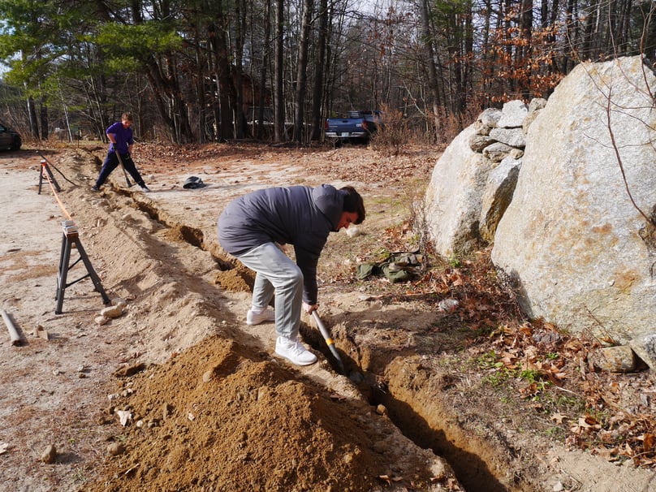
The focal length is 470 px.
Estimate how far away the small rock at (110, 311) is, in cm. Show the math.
Edge pixels: (99, 314), (123, 309)
Real size ≈ 25.8 cm
Apparent size = √((123 - 99)² + (314 - 309)²) = 25 px
Distance = focal length × real size / apparent size = 470 × 25.8 / 25 = 485.0 cm
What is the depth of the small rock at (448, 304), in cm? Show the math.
Edge pixels: (437, 305), (459, 304)
Real size ≈ 22.5 cm
Apparent size = √((459 - 437)² + (305 - 304)²) = 22 px
Distance = focal length × real size / apparent size = 470 × 22.5 / 22 = 480.7 cm
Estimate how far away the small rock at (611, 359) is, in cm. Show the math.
Edge pixels: (591, 362), (636, 357)
Real size ≈ 34.5 cm
Apparent size = √((636 - 591)² + (362 - 357)²) = 45 px
Distance = focal length × real size / apparent size = 470 × 34.5 / 45 = 360.3 cm
